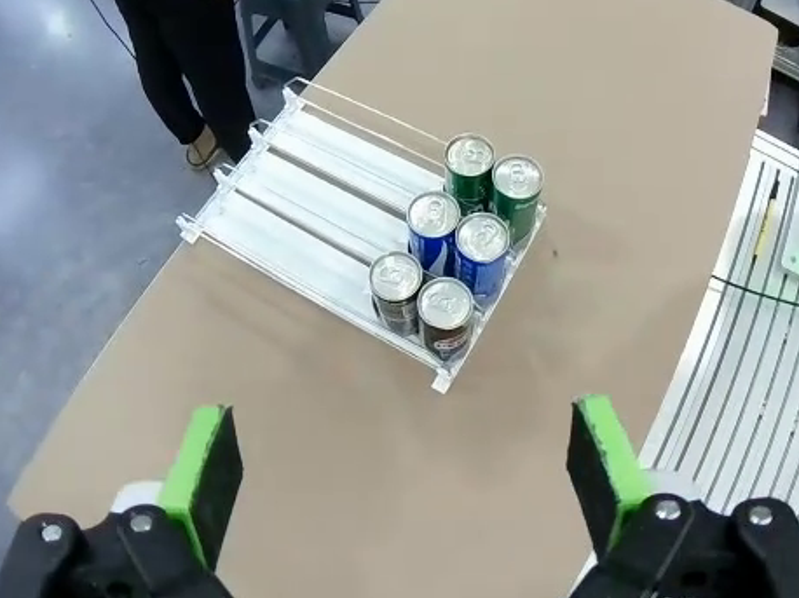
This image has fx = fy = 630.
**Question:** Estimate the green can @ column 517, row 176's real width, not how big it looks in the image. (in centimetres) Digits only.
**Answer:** 4.6

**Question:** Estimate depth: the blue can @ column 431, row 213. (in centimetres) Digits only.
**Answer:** 60.2

